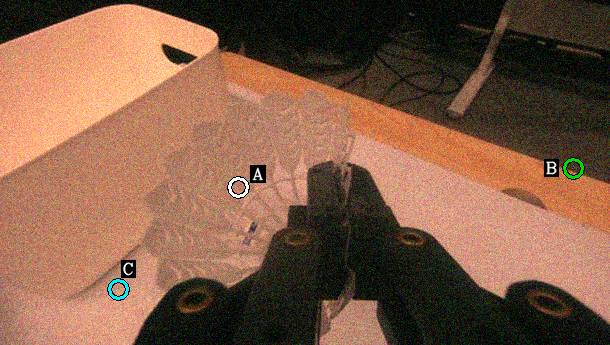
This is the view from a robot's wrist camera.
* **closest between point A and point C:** Point A
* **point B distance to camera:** 117.1 centimetres
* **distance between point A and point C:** 20.9 centimetres
